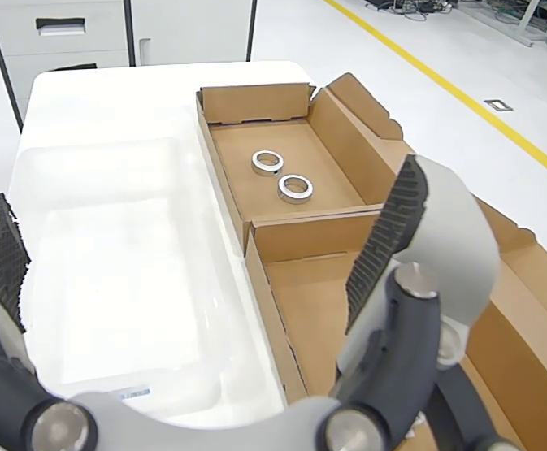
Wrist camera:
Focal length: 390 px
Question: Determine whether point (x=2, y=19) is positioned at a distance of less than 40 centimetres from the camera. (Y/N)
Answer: N

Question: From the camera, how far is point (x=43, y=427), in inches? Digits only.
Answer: 2.2

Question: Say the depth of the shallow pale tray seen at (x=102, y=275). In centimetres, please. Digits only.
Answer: 44.2

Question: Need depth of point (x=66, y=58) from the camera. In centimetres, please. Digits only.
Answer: 99.0

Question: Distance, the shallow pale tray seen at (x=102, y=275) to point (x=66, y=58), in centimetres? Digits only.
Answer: 85.7

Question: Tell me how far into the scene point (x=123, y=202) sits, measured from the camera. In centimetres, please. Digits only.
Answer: 52.3

